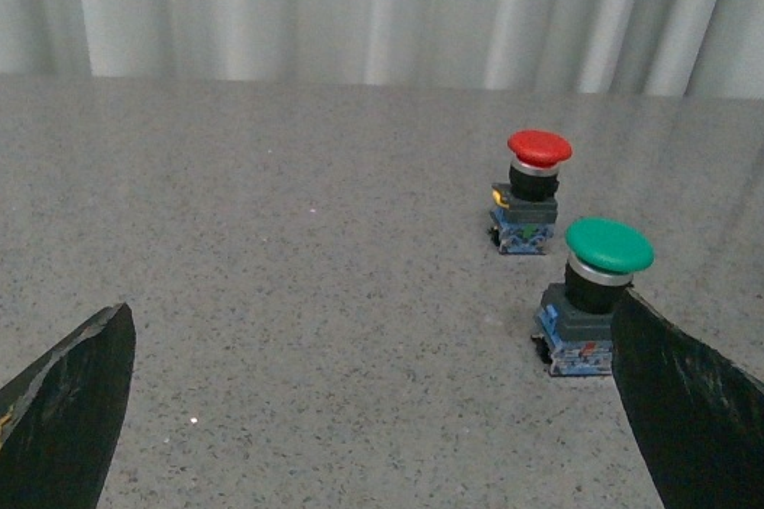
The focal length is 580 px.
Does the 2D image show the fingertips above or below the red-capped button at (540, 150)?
below
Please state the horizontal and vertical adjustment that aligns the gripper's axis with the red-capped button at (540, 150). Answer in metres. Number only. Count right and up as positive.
0.131, -0.082
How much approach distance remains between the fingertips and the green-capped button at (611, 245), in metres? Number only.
0.137
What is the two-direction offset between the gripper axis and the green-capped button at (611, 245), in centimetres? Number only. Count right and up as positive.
12.8, -8.1
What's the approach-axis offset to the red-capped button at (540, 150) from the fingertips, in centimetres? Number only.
24.0
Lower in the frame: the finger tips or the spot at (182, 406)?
the spot at (182, 406)
